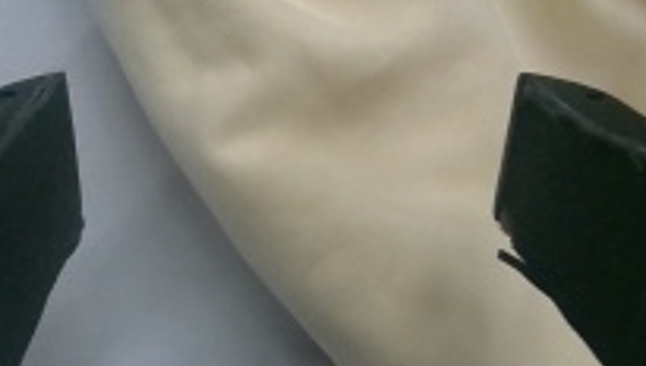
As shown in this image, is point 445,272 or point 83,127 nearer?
point 445,272

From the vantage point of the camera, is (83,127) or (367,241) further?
(83,127)

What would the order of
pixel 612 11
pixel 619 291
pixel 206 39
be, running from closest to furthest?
pixel 619 291
pixel 206 39
pixel 612 11

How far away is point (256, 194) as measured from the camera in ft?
0.35

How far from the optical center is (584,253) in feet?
0.31

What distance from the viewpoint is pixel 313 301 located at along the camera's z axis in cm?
11.7

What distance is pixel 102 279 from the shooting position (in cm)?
13.4

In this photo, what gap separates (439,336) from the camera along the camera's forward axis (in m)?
0.12

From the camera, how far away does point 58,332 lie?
0.416 feet

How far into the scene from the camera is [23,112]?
0.284 ft

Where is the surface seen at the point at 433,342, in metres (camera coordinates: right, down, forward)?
(0.018, 0.027, 0.120)

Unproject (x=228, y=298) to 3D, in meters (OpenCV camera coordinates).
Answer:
(-0.020, 0.024, 0.142)

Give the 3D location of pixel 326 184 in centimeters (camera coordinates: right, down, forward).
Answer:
(0.0, 0.0, 11.2)

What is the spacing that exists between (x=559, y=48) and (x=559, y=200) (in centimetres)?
8.9

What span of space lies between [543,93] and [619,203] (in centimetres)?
2.2

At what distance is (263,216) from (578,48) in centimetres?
10.6

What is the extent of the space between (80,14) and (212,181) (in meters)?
0.08

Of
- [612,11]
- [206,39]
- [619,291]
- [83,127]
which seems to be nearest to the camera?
[619,291]

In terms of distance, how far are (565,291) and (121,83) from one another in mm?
104

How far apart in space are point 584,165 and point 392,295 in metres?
0.04

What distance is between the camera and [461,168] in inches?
5.19

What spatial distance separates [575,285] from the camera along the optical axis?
9.5 cm
